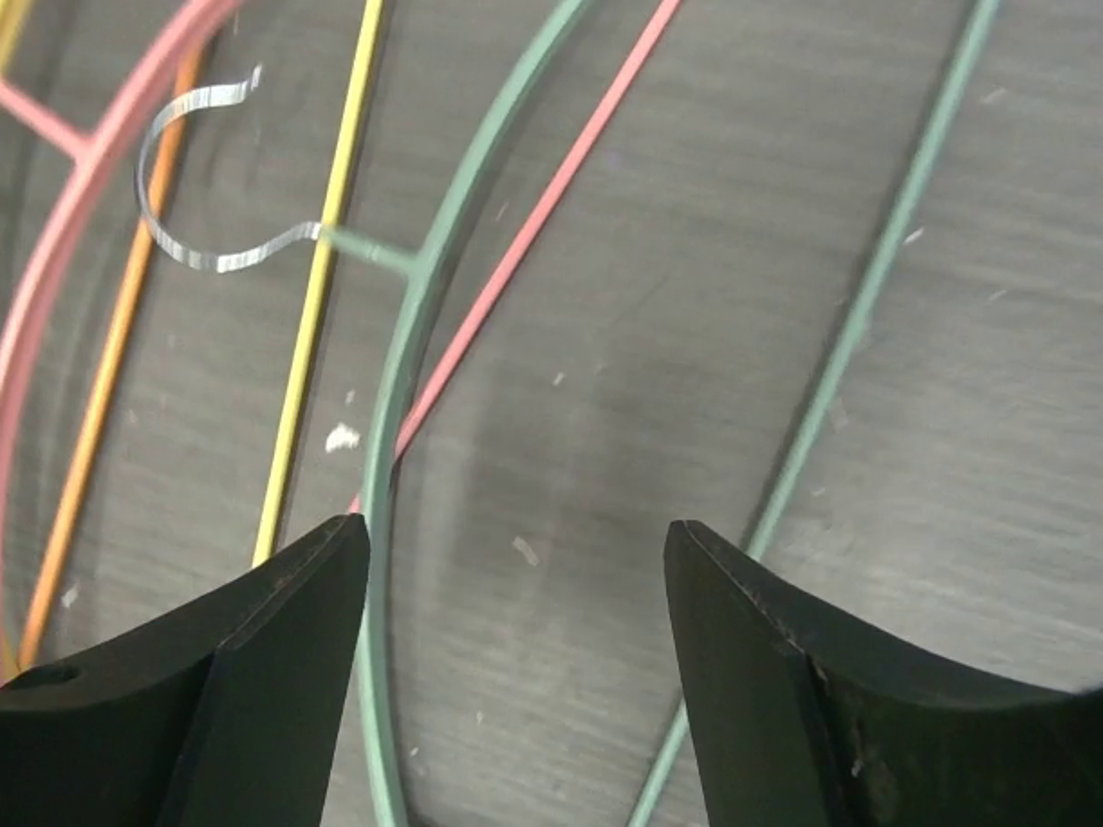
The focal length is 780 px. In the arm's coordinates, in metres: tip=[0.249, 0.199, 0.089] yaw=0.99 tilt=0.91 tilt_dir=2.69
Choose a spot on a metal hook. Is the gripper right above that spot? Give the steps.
Metal hook: at (219, 94)
Where the gripper would land: (560, 511)
Error right in the image ≈ -0.104 m
Error up in the image ≈ 0.127 m
Image right, in the arm's axes = (cos(yaw), sin(yaw)) = (cos(0.99), sin(0.99)) = (0.549, 0.836)
Image up, in the arm's axes = (-sin(yaw), cos(yaw)) = (-0.836, 0.549)
Move = error right × image right + error up × image up = -0.104 × (0.549, 0.836) + 0.127 × (-0.836, 0.549) = (-0.163, -0.017) m
Goal = tip + move = (0.249, 0.199) + (-0.163, -0.017) = (0.086, 0.182) m
Distance to move = √((-0.163)² + (-0.017)²) = 0.164 m
Lined up (within 0.02 m)? 0.164 ≥ 0.02, so no
